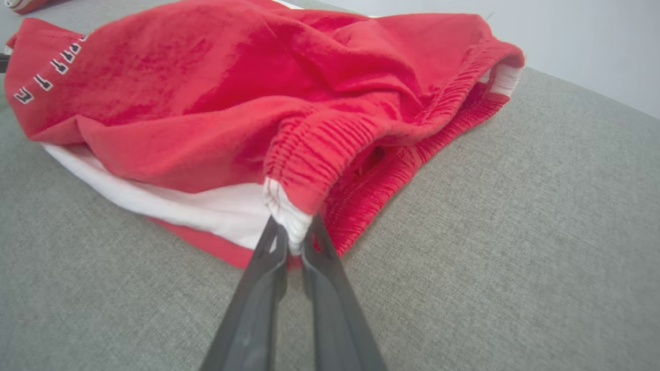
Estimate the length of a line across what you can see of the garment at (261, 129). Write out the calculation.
Physical size ≈ 25.9 cm
Edge pixels: (9, 102), (438, 149)
Size in pixels = √((438 − 9)² + (149 − 102)²) = 432 px
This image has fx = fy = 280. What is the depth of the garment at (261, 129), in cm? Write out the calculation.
Depth = focal length × physical size ÷ size in pixels = 280 × 25.9 ÷ 432 = 16.8 cm
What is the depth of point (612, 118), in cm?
21.4
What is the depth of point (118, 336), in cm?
11.6
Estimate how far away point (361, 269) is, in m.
0.127
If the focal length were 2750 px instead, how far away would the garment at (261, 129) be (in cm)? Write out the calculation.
Depth = focal length × physical size ÷ size in pixels = 2750 × 25.9 ÷ 432 = 164.9 cm
